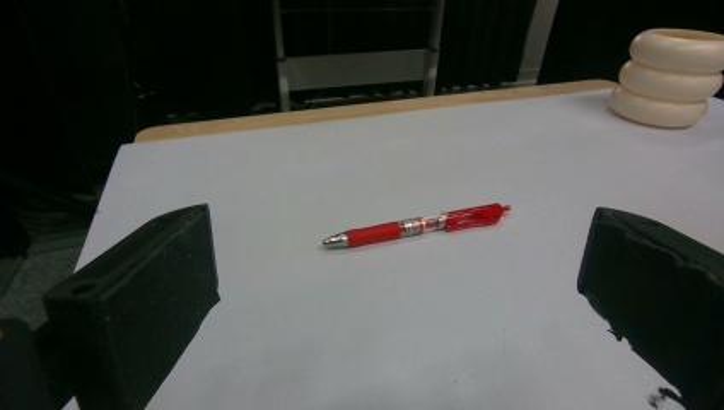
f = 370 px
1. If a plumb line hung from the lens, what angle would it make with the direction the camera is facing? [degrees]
55°.
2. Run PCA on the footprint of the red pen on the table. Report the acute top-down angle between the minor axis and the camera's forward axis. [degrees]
15°.
